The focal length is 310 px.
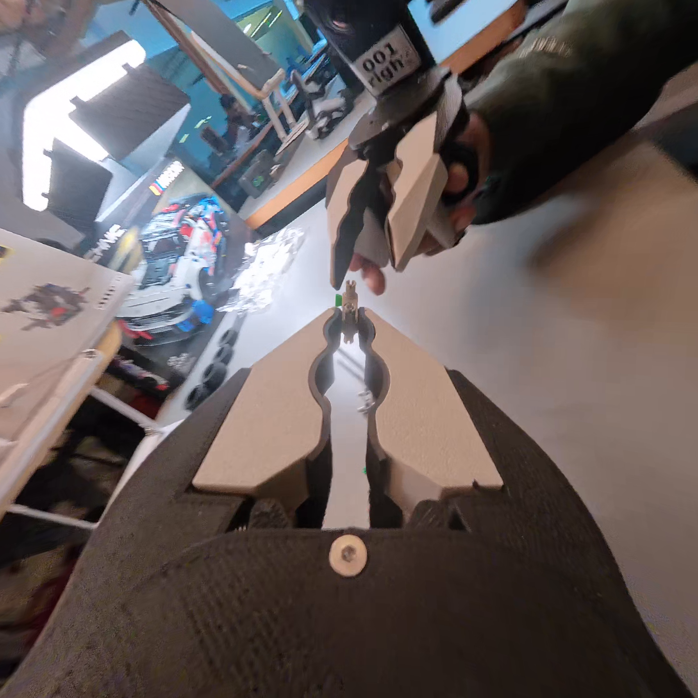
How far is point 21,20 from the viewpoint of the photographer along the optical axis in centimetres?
374.7

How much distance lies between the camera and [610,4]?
0.751 ft

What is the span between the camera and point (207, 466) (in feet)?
0.225

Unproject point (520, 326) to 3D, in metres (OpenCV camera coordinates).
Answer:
(0.127, -0.017, 0.232)

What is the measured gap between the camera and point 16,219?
3.718 metres

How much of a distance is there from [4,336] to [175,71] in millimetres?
6200

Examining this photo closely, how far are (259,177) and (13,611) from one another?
2723mm

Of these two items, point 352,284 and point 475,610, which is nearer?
point 475,610

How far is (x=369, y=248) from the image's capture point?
0.705 ft

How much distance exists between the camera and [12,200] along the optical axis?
3.682 m

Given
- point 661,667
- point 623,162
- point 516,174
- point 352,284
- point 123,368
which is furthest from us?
point 123,368

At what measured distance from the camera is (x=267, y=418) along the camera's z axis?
80 millimetres

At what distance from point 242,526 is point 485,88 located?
1.145 ft

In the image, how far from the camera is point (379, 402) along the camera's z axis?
85 millimetres

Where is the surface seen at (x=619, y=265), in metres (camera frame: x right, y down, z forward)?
(0.183, -0.057, 0.210)

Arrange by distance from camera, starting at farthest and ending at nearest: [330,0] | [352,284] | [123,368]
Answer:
[123,368]
[330,0]
[352,284]

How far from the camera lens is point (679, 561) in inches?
5.13

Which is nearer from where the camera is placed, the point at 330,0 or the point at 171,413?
the point at 330,0

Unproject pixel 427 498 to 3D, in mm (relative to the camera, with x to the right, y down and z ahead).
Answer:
(16, 31, 66)

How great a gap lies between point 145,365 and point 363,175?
0.549 m

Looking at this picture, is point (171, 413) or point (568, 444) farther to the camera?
point (171, 413)

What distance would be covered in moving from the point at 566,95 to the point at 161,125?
1.654 ft

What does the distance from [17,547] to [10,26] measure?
5.854 metres
